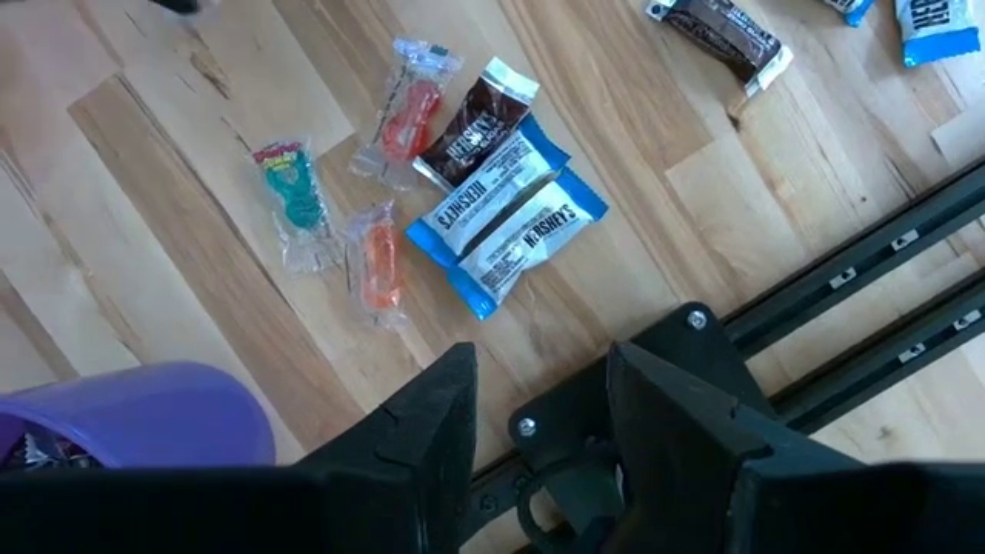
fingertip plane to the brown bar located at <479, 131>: 18 cm
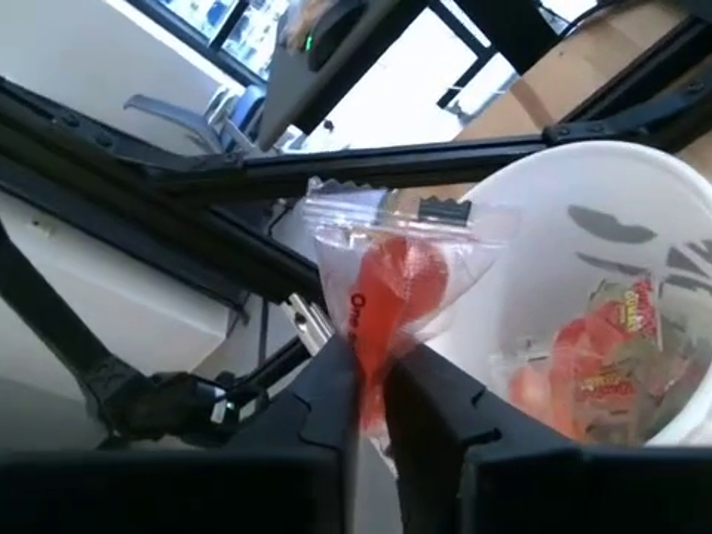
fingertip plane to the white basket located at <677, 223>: 9 cm
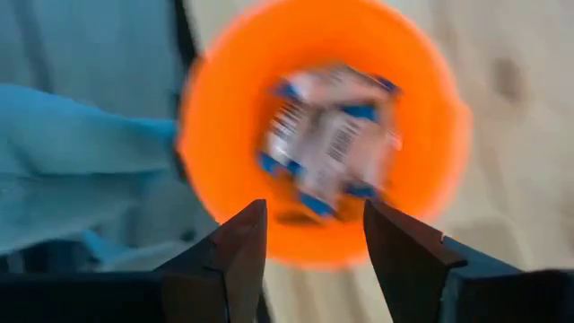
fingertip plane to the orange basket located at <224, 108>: 10 cm
